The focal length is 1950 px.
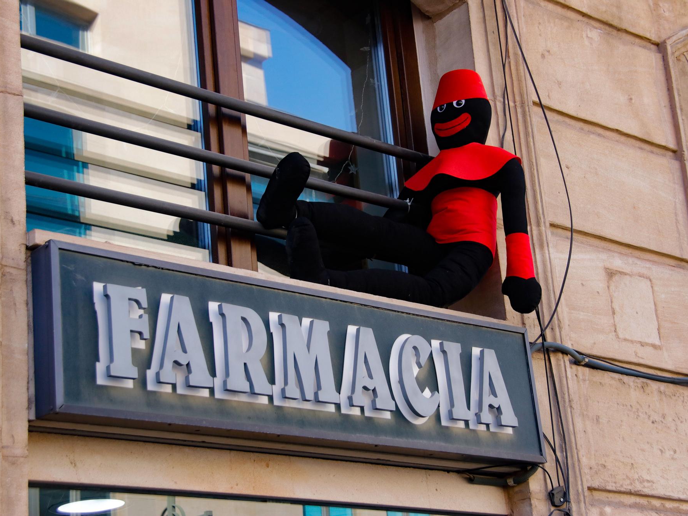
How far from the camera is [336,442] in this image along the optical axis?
776cm

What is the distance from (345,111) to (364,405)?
3044mm

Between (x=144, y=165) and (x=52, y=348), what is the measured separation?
92.9 inches

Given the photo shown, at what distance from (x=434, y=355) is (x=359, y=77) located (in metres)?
2.75

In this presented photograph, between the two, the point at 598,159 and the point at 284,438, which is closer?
the point at 284,438

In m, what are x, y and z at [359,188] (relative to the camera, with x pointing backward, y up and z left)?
(-10.36, 0.37, -0.08)

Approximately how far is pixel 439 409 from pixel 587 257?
2358 mm

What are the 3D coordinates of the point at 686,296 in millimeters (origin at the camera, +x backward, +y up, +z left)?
(-11147, -219, -1956)

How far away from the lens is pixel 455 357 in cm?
872

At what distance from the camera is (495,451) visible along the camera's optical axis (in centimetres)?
865

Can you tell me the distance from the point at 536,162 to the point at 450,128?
730 millimetres

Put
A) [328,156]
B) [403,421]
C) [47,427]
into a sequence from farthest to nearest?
[328,156], [403,421], [47,427]

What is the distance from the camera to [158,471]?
709 cm

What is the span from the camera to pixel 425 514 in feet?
28.2

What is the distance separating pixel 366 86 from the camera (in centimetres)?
1093

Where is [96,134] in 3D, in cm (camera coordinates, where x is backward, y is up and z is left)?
(-824, 52, 104)

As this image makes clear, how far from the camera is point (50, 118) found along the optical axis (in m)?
7.88

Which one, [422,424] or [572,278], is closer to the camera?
[422,424]

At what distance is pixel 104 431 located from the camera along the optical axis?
6795mm

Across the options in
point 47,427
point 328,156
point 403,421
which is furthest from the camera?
point 328,156

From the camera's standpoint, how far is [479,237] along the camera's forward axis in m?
9.47

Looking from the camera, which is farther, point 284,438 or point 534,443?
point 534,443

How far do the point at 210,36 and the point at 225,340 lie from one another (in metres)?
2.56
